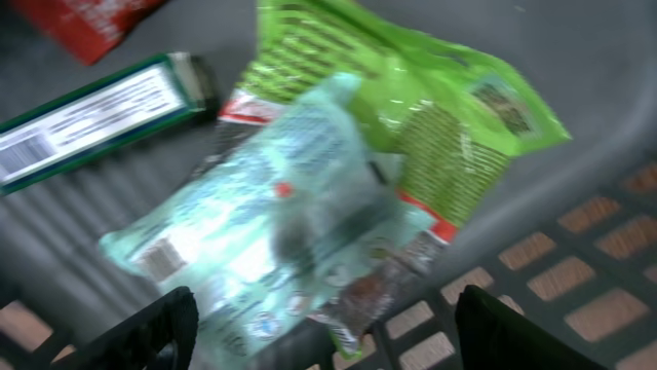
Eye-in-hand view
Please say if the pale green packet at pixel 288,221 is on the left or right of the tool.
left
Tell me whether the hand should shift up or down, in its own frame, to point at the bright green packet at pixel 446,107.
up
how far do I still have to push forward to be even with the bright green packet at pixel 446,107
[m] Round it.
about 0.07m
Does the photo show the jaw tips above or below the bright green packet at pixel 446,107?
below
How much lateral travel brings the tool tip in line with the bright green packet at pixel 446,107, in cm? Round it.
right: 5cm
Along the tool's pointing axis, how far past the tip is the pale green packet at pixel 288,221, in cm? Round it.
about 4cm
